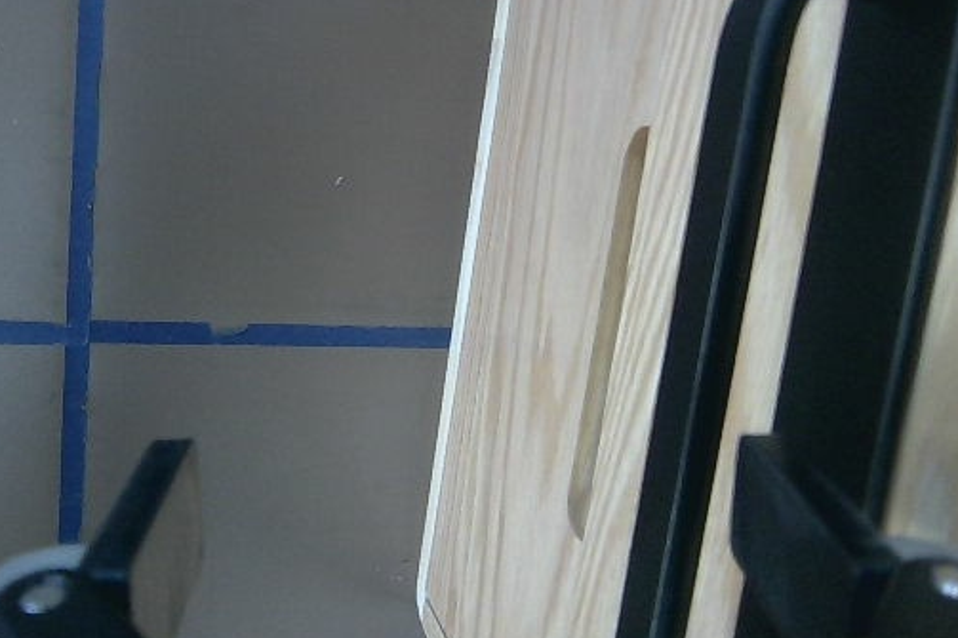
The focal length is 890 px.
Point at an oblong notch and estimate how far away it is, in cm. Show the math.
Location: (610, 328)
Edges: (573, 531), (638, 128)
Span in the image = sqrt((638 - 573)^2 + (531 - 128)^2) = 408 px
Real span ≈ 12.1 cm
Distance = focal length * real span / span in the image = 890 * 12.1 / 408 = 26.4 cm
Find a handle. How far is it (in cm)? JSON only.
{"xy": [842, 174], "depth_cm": 15.4}
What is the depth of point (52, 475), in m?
0.381
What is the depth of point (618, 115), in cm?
26.6
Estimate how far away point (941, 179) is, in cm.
13.6
